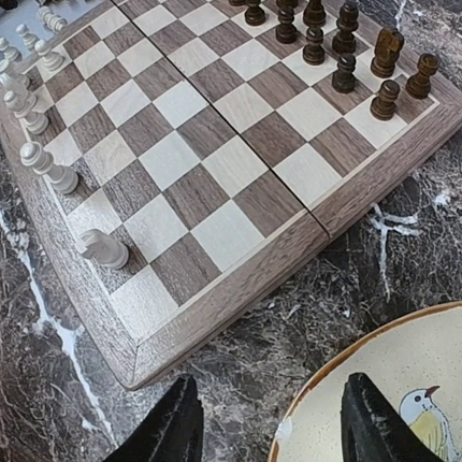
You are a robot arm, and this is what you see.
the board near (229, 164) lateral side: left
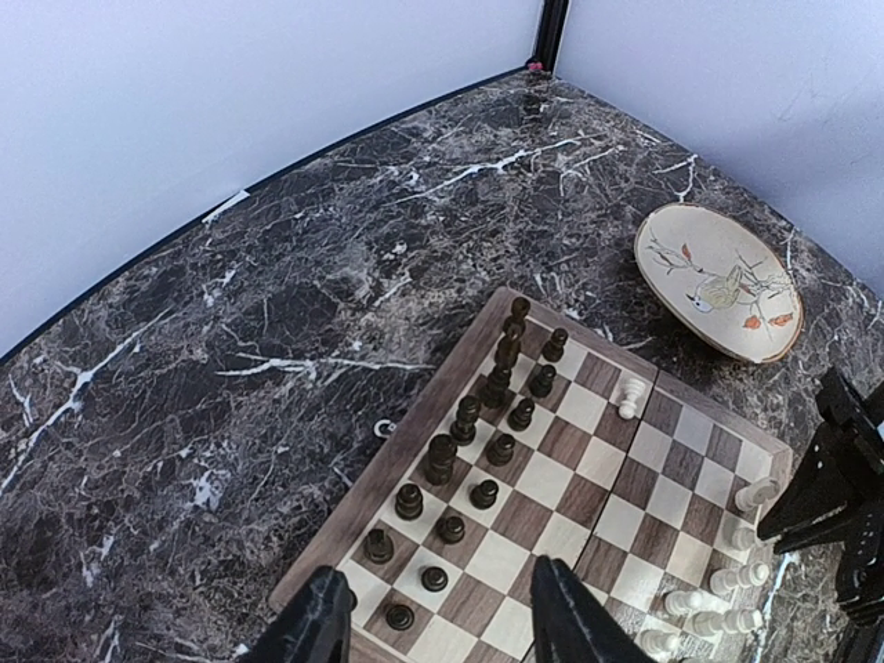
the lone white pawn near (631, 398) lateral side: right
